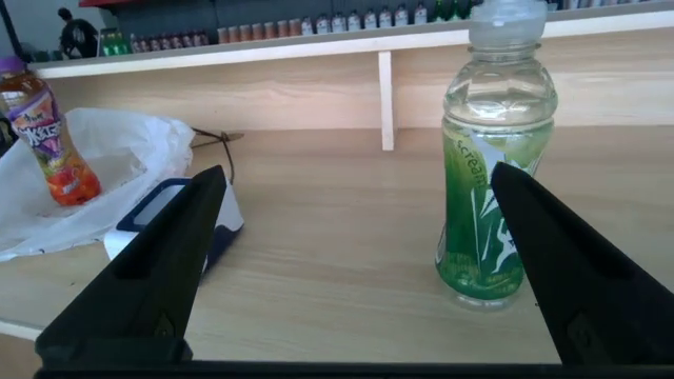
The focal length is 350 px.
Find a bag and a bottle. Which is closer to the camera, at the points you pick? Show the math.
Bag: at (132, 145), depth ≈ 64.2 cm
Bottle: at (501, 95), depth ≈ 19.8 cm
Depths: 19.8 < 64.2
Closer to the camera: bottle
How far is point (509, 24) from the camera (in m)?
0.189
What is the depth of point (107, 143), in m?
0.643
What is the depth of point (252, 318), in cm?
31.4
